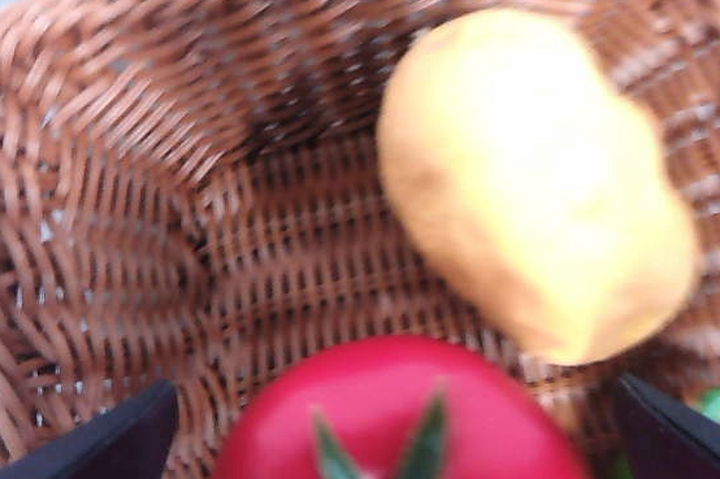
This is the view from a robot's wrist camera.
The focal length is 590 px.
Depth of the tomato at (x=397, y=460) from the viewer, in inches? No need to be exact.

The camera is 4 in from the tomato at (x=397, y=460).

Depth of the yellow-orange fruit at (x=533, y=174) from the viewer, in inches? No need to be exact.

The camera is 5 in from the yellow-orange fruit at (x=533, y=174).

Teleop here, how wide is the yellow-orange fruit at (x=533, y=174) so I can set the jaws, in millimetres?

Probably around 64 mm.

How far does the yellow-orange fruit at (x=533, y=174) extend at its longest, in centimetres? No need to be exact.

It measures roughly 9 cm.

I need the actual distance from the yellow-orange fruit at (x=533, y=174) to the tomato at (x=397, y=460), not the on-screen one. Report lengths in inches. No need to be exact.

3 in

